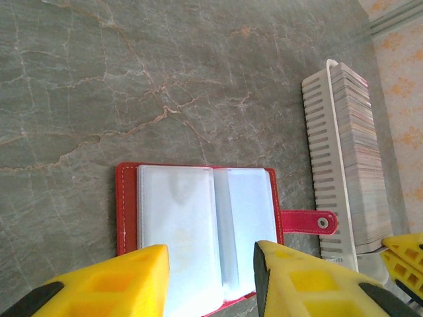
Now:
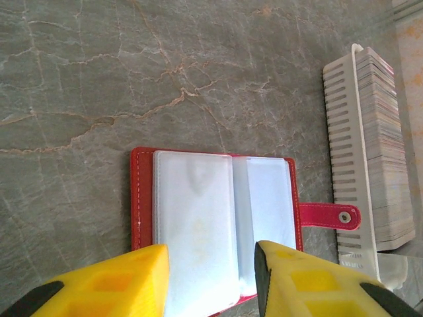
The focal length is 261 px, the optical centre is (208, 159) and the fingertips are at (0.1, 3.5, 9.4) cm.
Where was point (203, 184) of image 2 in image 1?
[185, 195]
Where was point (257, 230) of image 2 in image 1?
[239, 237]
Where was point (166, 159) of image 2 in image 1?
[149, 173]
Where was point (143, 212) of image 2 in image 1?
[128, 223]
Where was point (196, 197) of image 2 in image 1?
[179, 207]
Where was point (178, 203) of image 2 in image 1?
[162, 213]
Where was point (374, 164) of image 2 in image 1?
[351, 172]
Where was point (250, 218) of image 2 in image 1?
[232, 227]
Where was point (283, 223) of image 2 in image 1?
[265, 230]
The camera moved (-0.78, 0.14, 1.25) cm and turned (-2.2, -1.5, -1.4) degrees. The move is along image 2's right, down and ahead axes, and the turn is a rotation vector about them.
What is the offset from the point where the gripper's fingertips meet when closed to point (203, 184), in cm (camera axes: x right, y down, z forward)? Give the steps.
In image 1: (185, 195)
Lens distortion: small
With the camera's turn undone = (185, 195) rotated by (2.2, 1.5, 1.4) degrees = (191, 184)
Shift in x = 191 − 203 = -12 px
Pixels from centre = 191 − 208 = -17 px
Depth = (focal length × move right − pixels from centre × move ahead) / shift = (261 × (-0.78) − (-17) × 1.25) / (-12) = (-203.58 − (-21.25)) / (-12) = -182.33 / (-12) = 15.2 cm
Right of the camera = (x − centre x) × depth / focal length = (203 − 208) × 15.2 / 261 = -0.3 cm
Down from the camera = (y − centre y) × depth / focal length = (184 − 159) × 15.2 / 261 = 1.5 cm
From the fingertips = (right, down, depth) − fingertips = (-0.3, 1.5, 15.2) − (0.1, 3.5, 9.4) = (-0.4, -2.0, 5.8) cm
Between the fingers? no
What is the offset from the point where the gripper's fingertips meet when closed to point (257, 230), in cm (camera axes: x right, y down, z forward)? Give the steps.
In image 1: (239, 237)
Lens distortion: small
With the camera's turn undone = (239, 237) rotated by (2.2, 1.5, 1.4) degrees = (244, 227)
Shift in x = 244 − 257 = -13 px
Pixels from centre = 244 − 208 = 36 px
Depth = (focal length × move right − pixels from centre × move ahead) / shift = (261 × (-0.78) − 36 × 1.25) / (-13) = (-203.58 − 45) / (-13) = -248.58 / (-13) = 19.1 cm
Right of the camera = (x − centre x) × depth / focal length = (257 − 208) × 19.1 / 261 = 3.6 cm
Down from the camera = (y − centre y) × depth / focal length = (230 − 159) × 19.1 / 261 = 5.2 cm
From the fingertips = (right, down, depth) − fingertips = (3.6, 5.2, 19.1) − (0.1, 3.5, 9.4) = (3.5, 1.7, 9.7) cm
Between the fingers? no
